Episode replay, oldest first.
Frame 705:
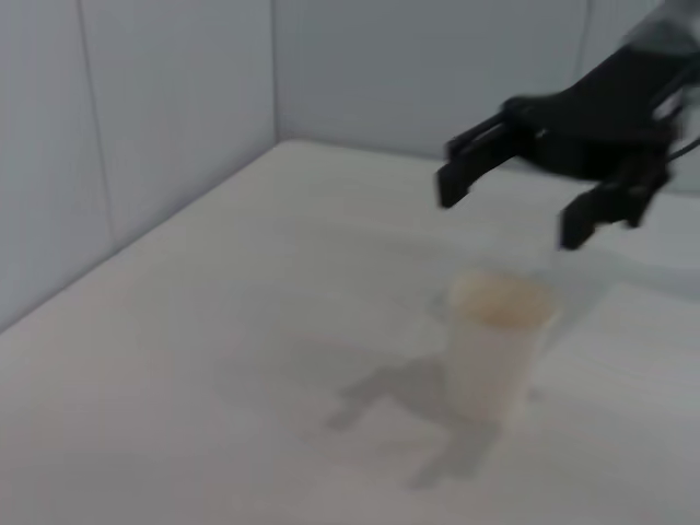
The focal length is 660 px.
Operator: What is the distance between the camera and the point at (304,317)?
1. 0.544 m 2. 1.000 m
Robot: 1. 0.544 m
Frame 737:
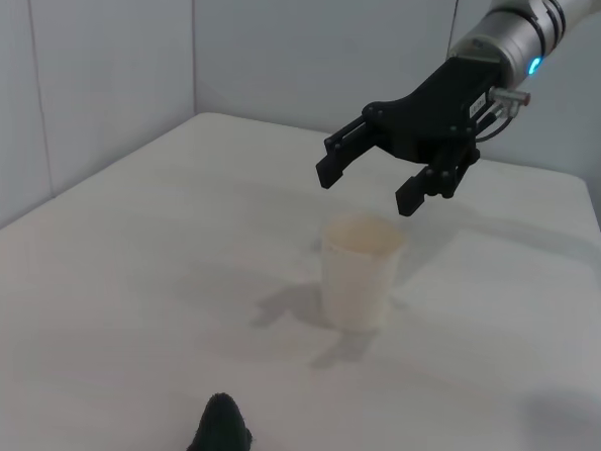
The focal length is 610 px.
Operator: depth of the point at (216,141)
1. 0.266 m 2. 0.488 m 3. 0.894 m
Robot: 3. 0.894 m
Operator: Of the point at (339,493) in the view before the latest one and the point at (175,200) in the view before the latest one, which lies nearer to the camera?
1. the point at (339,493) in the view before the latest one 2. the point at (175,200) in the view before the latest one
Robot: 1. the point at (339,493) in the view before the latest one
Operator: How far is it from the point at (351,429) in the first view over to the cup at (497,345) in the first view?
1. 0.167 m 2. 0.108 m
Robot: 2. 0.108 m
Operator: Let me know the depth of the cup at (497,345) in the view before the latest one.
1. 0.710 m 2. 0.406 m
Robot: 2. 0.406 m
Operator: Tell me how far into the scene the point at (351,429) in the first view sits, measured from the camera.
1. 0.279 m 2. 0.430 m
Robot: 2. 0.430 m
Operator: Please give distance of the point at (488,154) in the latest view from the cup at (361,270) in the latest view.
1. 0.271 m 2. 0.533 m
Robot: 2. 0.533 m
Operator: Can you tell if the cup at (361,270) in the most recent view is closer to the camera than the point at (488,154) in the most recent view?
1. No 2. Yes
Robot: 2. Yes
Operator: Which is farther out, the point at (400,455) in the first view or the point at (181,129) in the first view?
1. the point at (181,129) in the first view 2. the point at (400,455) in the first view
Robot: 1. the point at (181,129) in the first view
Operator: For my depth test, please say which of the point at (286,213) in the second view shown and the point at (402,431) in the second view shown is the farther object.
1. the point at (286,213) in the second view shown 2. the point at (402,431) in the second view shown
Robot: 1. the point at (286,213) in the second view shown
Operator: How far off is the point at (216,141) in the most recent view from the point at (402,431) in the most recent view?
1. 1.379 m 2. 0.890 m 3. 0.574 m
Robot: 3. 0.574 m
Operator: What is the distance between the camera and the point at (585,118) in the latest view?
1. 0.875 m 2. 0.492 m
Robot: 1. 0.875 m
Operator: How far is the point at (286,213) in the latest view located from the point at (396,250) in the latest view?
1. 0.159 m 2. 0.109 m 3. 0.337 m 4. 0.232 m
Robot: 4. 0.232 m
